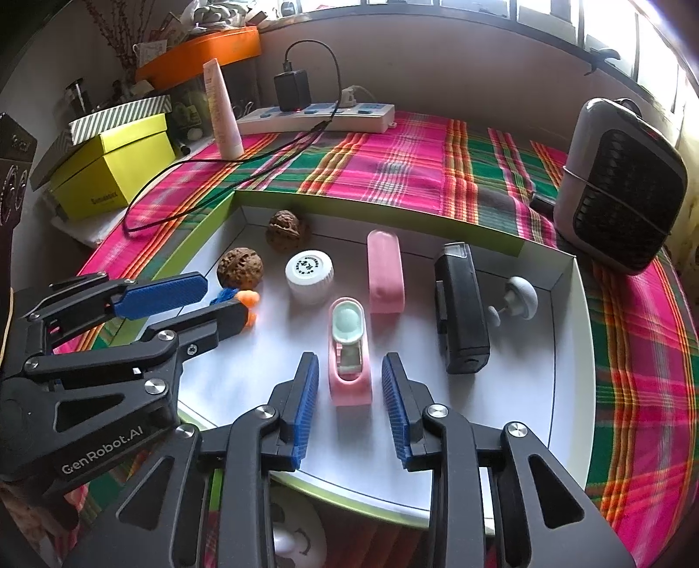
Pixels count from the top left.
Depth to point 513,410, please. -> Approx. 10.8cm.
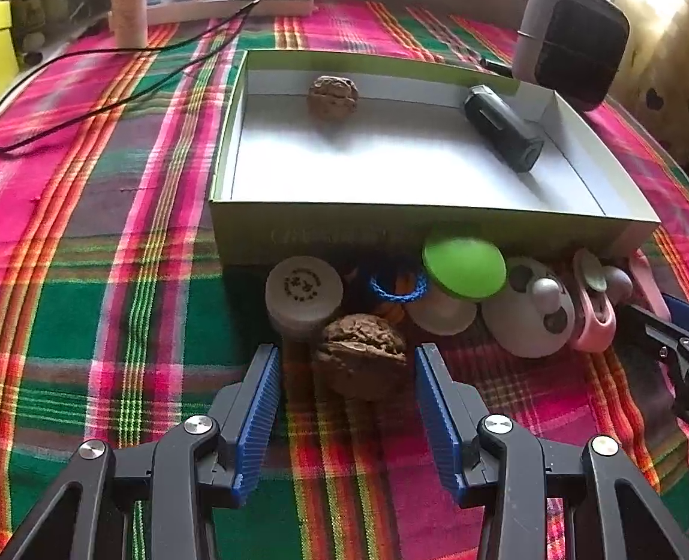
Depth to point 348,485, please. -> Approx. 10.8cm.
